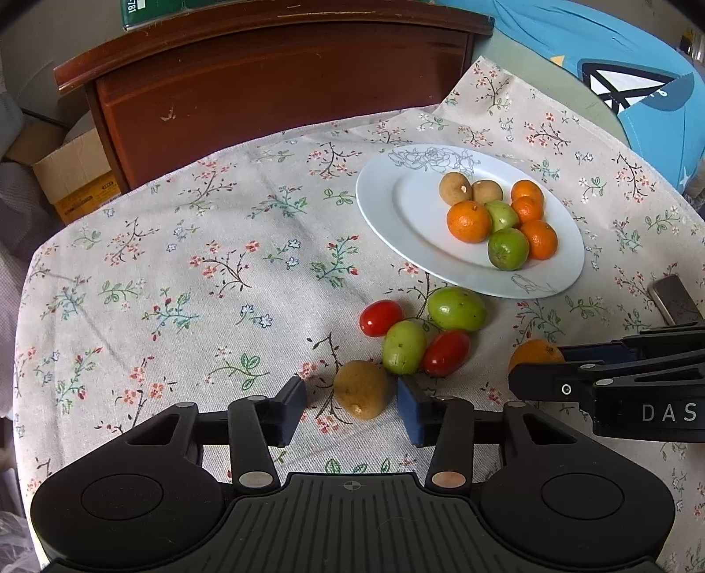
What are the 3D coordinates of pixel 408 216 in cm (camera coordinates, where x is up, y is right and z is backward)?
(6.9, 4.3, -24.8)

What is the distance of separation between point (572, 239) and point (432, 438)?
0.239 m

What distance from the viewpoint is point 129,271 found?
21.2cm

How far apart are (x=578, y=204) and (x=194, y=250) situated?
38.6 cm

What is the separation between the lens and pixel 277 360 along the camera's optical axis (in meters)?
0.178

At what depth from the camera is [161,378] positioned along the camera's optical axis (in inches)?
6.50

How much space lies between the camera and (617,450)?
14.1 centimetres

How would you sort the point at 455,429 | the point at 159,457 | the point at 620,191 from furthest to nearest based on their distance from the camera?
the point at 620,191 → the point at 455,429 → the point at 159,457

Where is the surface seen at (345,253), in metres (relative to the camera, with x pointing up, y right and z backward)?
(0.035, -0.005, -0.228)

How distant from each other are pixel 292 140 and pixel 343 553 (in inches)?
13.73

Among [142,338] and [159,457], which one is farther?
[142,338]

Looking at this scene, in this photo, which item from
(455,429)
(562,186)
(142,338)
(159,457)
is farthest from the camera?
(562,186)

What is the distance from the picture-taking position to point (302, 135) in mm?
320

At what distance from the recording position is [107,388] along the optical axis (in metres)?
0.156

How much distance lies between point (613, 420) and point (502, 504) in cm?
7.1

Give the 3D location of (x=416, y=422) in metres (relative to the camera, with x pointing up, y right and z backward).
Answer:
(-0.039, 0.021, -0.102)

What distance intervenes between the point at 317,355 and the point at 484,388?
0.312 feet

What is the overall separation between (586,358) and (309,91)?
34.3cm

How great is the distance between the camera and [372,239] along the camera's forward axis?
0.776 feet

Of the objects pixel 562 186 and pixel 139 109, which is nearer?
pixel 139 109

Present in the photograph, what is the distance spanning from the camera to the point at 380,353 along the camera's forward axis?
0.182 m

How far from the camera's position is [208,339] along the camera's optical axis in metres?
0.183

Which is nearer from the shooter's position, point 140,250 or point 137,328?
point 137,328
